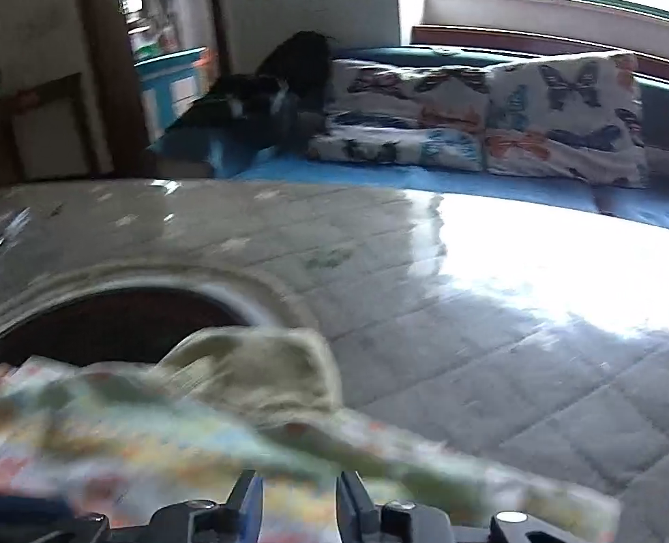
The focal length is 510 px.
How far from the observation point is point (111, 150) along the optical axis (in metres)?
2.643

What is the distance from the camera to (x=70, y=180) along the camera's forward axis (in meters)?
2.781

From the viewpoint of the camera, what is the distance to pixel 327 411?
22.6cm

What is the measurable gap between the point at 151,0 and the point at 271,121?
295.2 cm

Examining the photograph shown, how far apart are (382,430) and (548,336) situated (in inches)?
5.24

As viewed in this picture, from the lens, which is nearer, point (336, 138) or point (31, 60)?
point (336, 138)

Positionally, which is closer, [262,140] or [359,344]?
[359,344]

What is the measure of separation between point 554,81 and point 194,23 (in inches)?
132.65

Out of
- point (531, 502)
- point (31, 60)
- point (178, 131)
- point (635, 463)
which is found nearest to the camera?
point (531, 502)

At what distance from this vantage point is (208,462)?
192mm

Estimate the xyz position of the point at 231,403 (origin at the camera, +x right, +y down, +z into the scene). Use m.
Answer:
(-0.048, 0.062, 0.231)

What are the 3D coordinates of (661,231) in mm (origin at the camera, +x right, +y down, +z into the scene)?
(321, -53, 427)

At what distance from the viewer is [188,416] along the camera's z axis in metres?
0.221

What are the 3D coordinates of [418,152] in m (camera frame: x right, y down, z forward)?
(0.275, -0.396, 1.630)

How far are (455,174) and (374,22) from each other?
81.9cm

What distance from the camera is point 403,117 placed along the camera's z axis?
1759 millimetres

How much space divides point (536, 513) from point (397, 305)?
6.95 inches

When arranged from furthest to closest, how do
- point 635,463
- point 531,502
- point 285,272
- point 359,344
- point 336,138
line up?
point 336,138 → point 285,272 → point 359,344 → point 635,463 → point 531,502

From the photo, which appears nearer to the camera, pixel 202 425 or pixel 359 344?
pixel 202 425

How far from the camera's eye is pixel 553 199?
1.392 meters

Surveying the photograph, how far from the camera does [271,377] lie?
0.797 feet

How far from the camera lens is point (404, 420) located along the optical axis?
9.28 inches

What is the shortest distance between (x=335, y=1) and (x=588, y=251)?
1.883 meters
